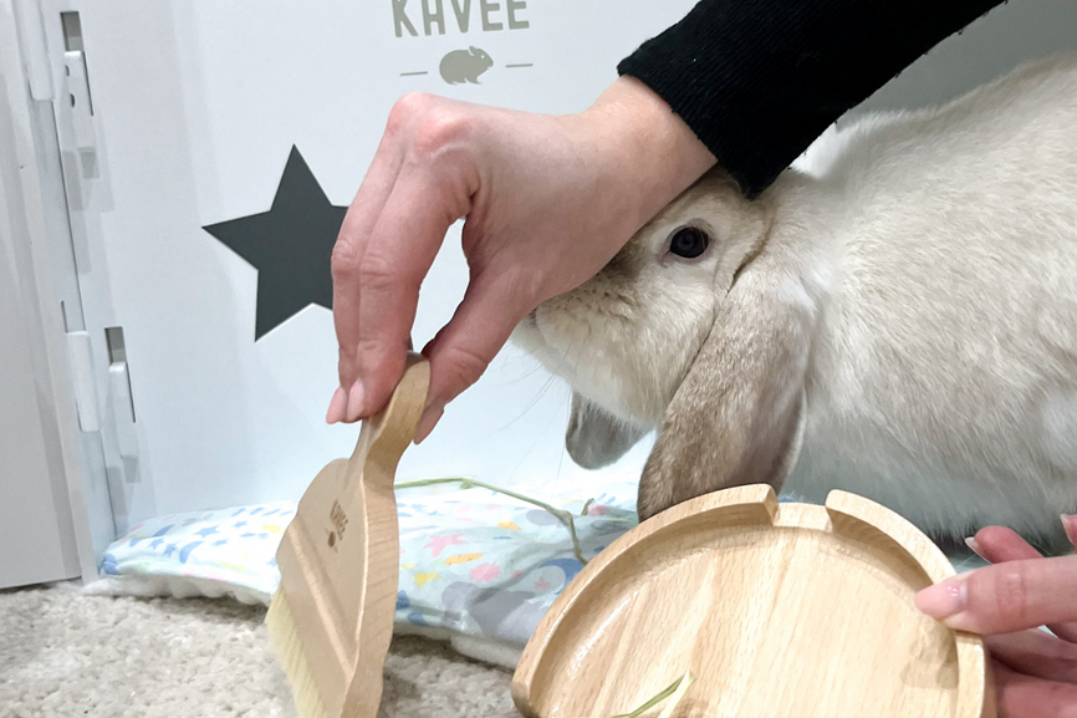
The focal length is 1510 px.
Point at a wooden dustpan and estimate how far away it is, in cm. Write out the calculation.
Position in the image: (776, 638)
Opposite edges: (554, 605), (990, 677)
Apparent span = sqrt((990 - 554)**2 + (677 - 605)**2) = 442 px
Actual span ~ 14.4 cm
Distance from the camera = focal length * actual span / apparent span = 1510 * 14.4 / 442 = 49.2 cm
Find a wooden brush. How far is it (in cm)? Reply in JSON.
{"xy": [346, 584], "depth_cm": 46.8}
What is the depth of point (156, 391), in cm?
70.8
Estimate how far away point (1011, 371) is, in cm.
54.6
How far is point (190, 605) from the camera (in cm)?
61.7
